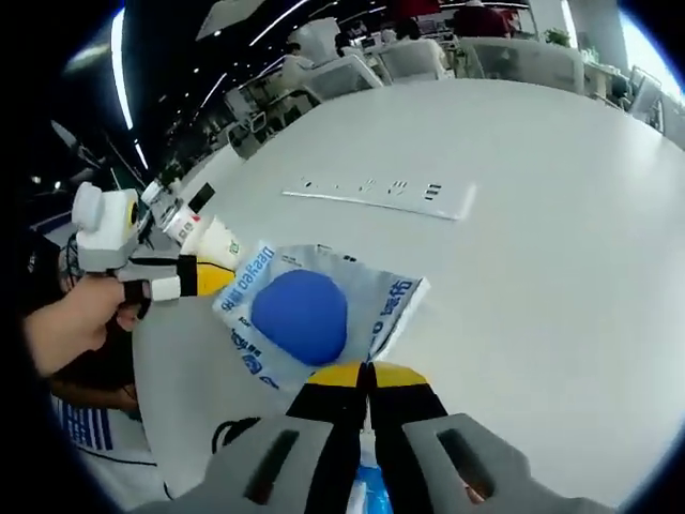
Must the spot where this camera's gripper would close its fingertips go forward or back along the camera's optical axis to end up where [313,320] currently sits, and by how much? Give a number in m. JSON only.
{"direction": "forward", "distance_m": 0.055}

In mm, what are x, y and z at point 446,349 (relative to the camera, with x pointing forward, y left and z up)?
(149, -64, -65)

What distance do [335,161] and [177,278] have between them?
0.323 metres

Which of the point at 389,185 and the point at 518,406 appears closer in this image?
the point at 518,406

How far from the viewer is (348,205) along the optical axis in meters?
0.288

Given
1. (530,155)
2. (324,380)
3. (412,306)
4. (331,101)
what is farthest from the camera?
(331,101)

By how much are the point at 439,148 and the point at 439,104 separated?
220 mm

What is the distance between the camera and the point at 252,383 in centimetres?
19.1

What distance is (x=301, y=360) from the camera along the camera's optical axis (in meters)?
0.171

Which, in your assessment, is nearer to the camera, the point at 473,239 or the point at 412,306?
the point at 412,306

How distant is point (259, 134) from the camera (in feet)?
10.733

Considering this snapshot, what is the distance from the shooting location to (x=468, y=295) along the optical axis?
0.165m

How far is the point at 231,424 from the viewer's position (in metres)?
0.167

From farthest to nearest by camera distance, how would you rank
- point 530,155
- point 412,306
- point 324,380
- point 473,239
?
point 530,155 > point 473,239 > point 412,306 > point 324,380

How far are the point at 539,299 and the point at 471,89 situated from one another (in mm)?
572

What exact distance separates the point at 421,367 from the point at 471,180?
0.690 ft

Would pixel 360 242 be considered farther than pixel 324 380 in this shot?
Yes

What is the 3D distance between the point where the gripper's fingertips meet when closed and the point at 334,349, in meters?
0.052

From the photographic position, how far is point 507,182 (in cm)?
20.9

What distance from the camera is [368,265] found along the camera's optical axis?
219mm

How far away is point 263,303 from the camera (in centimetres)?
21.1

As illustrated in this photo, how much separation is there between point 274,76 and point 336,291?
4.107 meters

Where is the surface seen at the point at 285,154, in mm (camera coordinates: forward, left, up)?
(534, 198, 285)

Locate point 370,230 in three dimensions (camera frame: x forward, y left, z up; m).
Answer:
(0.246, -0.013, 0.034)

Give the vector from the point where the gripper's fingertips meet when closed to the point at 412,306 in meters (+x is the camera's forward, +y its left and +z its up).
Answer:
(0.035, -0.028, 0.022)

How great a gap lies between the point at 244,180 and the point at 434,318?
0.620 m

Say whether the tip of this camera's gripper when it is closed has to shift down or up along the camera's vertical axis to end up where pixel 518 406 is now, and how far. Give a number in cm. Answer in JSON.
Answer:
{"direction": "down", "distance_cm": 4.4}
